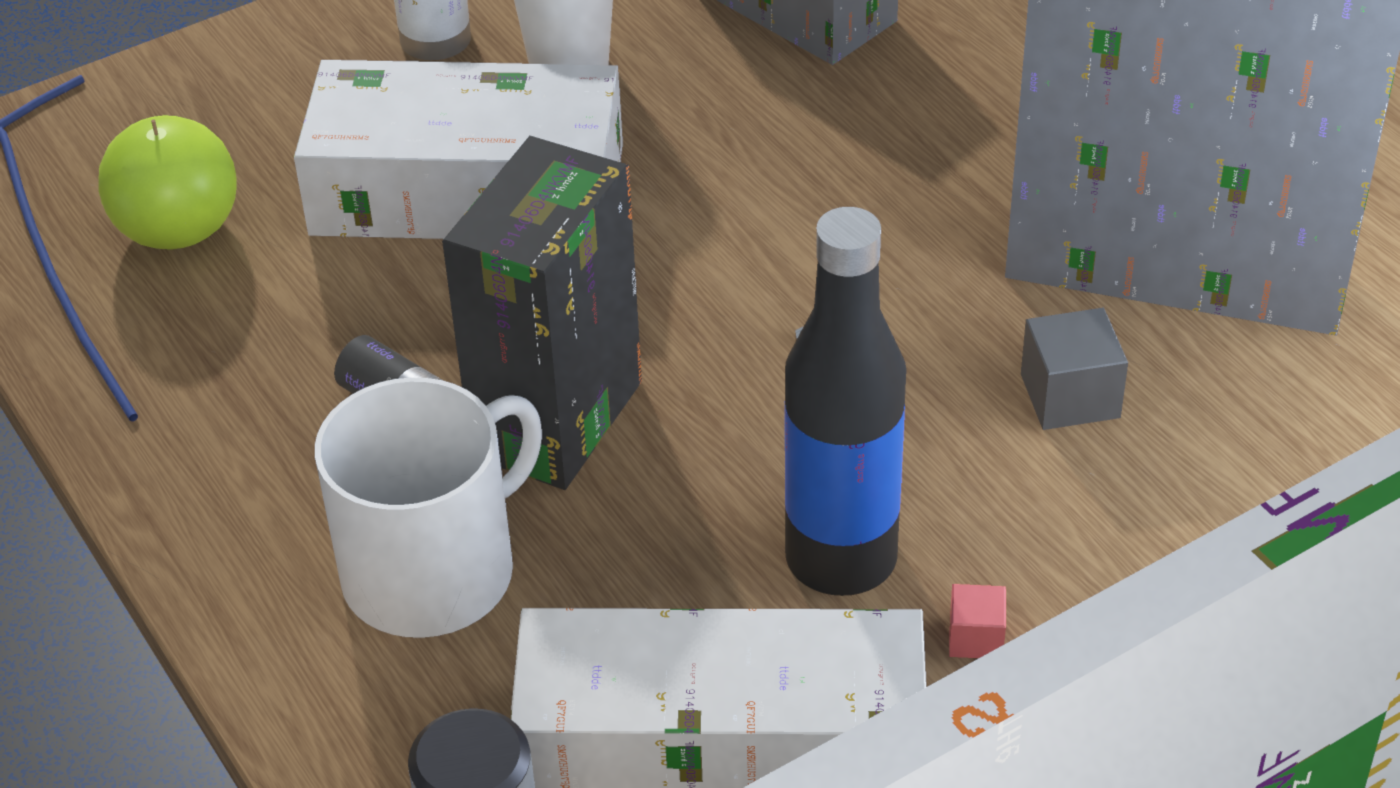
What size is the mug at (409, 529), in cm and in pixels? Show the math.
Actual size: about 13.4 cm
Endpoints: (388, 632), (441, 380)
Size in pixels = sqrt((441 - 388)^2 + (632 - 380)^2) = 258 px
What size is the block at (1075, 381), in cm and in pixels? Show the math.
Actual size: about 6.2 cm
Endpoints: (1065, 313), (1082, 423)
Size in pixels = sqrt((1082 - 1065)^2 + (423 - 313)^2) = 111 px
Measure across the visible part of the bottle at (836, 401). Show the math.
Actual size: about 5.8 cm
Endpoints: (785, 401), (904, 401)
Size in pixels = 904 - 785 = 119 px
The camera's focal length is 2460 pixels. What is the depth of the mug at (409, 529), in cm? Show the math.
Distance from the camera = focal length * actual size / size in pixels = 2460 * 13.4 / 258 = 127.8 cm
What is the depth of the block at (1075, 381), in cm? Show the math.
Distance from the camera = focal length * actual size / size in pixels = 2460 * 6.2 / 111 = 137.4 cm
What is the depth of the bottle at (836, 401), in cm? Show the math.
Distance from the camera = focal length * actual size / size in pixels = 2460 * 5.8 / 119 = 119.9 cm
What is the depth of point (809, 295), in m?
1.455
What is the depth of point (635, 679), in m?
1.176
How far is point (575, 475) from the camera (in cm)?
135.6
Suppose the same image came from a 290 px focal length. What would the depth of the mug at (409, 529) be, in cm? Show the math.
Distance from the camera = focal length * actual size / size in pixels = 290 * 13.4 / 258 = 15.1 cm
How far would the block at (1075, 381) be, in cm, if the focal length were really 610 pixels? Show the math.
Distance from the camera = focal length * actual size / size in pixels = 610 * 6.2 / 111 = 34.1 cm
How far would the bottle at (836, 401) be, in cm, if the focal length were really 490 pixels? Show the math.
Distance from the camera = focal length * actual size / size in pixels = 490 * 5.8 / 119 = 23.9 cm
